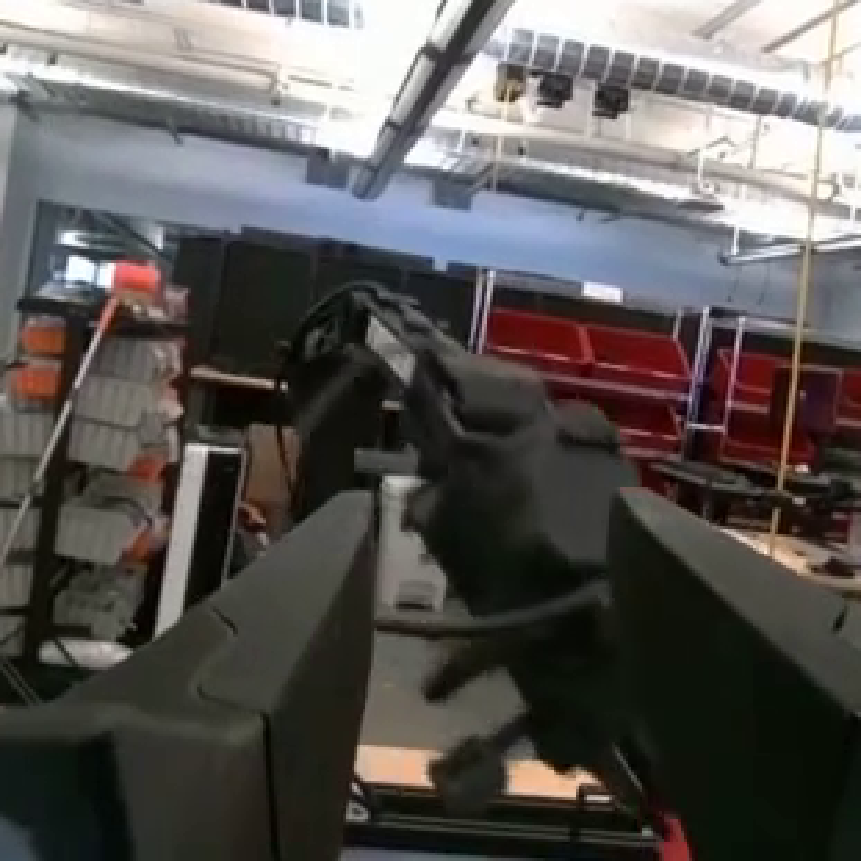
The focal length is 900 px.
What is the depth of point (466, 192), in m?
5.033
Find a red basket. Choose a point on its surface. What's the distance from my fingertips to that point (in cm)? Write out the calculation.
Where the fingertips would meet: pixel (490, 523), depth ≈ 10.9 cm
Red basket: pixel (530, 339), depth ≈ 429.0 cm
Ahead = object depth - fingertip depth = 429.0 - 10.9 = 418.1 cm
Right of the fingertips ≈ 59.6 cm
Down from the fingertips ≈ -17.0 cm
Distance = √(ahead² + right² + down²) = √(418.1² + 59.6² + (-17.0)²) = 422.7 cm
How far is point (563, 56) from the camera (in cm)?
392.9
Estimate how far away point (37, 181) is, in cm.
491.4
